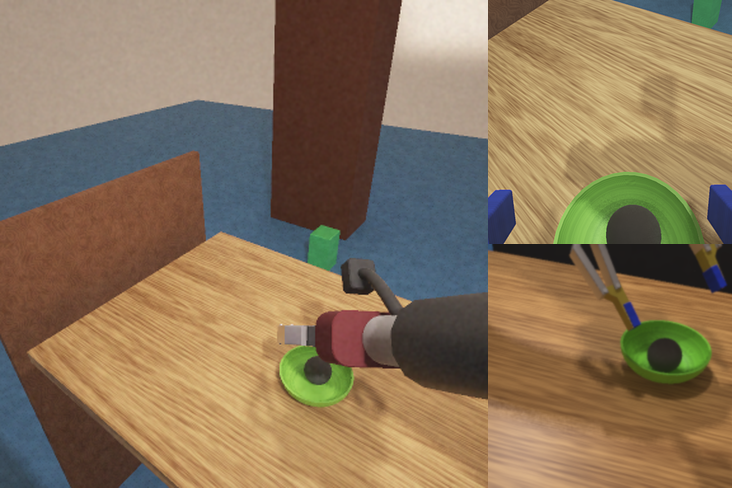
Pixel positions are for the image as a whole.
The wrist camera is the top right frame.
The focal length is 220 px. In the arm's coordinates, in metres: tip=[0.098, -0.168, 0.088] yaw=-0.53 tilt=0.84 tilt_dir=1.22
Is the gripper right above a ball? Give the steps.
Ball: at (633, 227)
Going straight down, the gripper lands at: (625, 222)
Gap right in the image ≈ 0.006 m
Gap up in the image ≈ -0.004 m
Image right, in the arm's axes = (cos(yaw), sin(yaw)) = (cos(-0.53), sin(-0.53)) = (0.863, -0.506)
Image up, in the arm's axes = (-sin(yaw), cos(yaw)) = (0.506, 0.863)
Move = gap right * image right + gap up * image up = 0.006 * (0.863, -0.506) + (-0.004) * (0.506, 0.863) = (0.003, -0.006) m
Goal = tip + move = (0.098, -0.168) + (0.003, -0.006) = (0.101, -0.174) m
Distance to move = sqrt(0.003^2 + (-0.006)^2) = 0.007 m
Lined up (within 0.02 m)? 0.007 < 0.02, so yes
